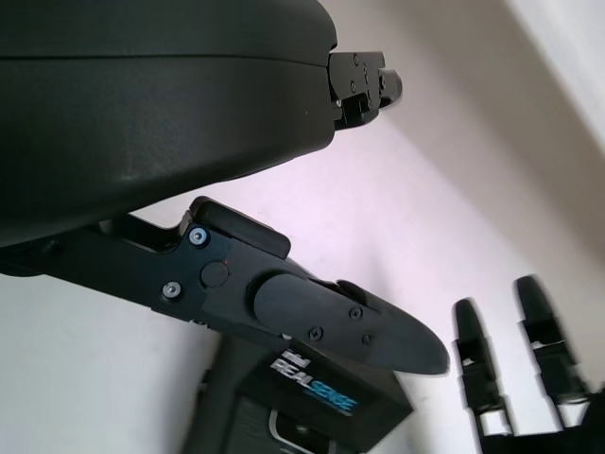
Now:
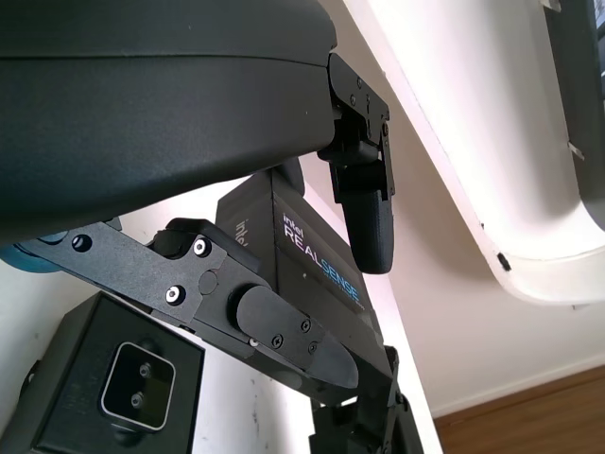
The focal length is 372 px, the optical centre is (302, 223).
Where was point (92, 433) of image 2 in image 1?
out of view
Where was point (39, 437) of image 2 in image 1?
out of view
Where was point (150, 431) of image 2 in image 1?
out of view
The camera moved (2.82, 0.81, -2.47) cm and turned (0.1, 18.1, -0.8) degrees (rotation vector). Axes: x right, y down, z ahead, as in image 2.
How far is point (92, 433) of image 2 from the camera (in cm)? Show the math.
In image 1: out of view, so can't triangulate
Estimated depth ≈ 15.8 cm
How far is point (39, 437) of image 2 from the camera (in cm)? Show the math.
In image 1: out of view, so can't triangulate
Estimated depth ≈ 14.1 cm
